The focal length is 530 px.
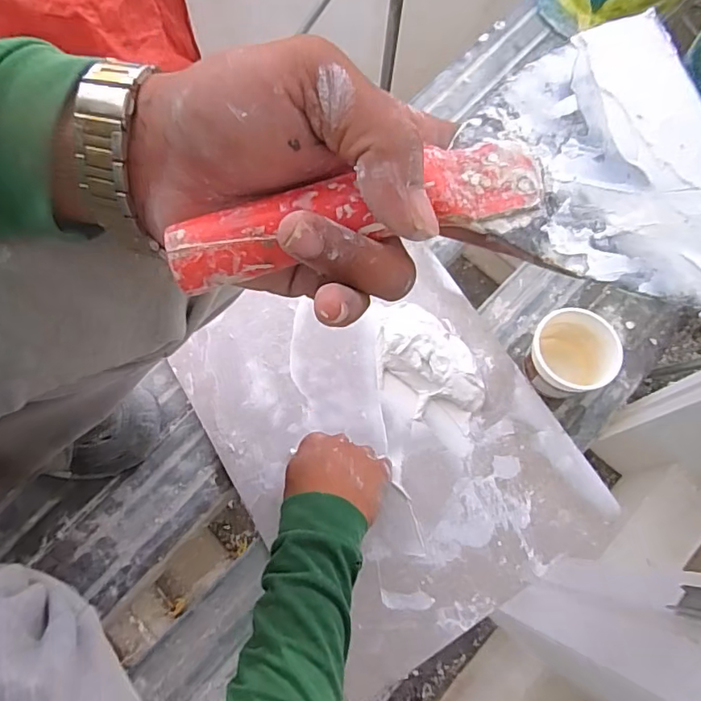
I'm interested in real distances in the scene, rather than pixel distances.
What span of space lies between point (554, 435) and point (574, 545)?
0.392 ft

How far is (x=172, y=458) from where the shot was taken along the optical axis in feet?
1.994

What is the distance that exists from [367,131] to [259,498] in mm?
490

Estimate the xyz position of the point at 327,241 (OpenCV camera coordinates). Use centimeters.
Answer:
(-0.7, -3.5, 16.9)

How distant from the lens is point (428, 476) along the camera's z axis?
0.594 metres

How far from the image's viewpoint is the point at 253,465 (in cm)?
59.3

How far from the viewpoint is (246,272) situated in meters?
0.186

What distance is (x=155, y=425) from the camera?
23.31 inches

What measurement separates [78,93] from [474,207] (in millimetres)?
146

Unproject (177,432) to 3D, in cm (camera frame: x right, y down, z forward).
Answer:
(-20.1, 9.5, 61.8)

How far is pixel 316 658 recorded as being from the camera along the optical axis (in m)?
0.335

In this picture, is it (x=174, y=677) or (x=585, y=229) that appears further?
(x=174, y=677)

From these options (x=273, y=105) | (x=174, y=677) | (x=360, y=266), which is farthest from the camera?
(x=174, y=677)

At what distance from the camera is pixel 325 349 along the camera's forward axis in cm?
64.2

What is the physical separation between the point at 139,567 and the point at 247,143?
0.532 m

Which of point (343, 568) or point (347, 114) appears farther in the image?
point (343, 568)

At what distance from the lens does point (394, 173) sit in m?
0.158

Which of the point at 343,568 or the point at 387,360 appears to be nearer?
the point at 343,568

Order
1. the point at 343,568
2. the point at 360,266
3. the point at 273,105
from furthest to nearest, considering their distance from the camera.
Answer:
the point at 343,568, the point at 360,266, the point at 273,105

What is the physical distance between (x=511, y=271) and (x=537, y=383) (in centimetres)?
16.0

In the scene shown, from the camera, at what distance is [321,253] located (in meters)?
0.170

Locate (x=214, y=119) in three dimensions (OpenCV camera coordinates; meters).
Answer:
(-0.042, -0.071, 0.164)

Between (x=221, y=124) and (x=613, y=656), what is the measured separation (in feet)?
3.219
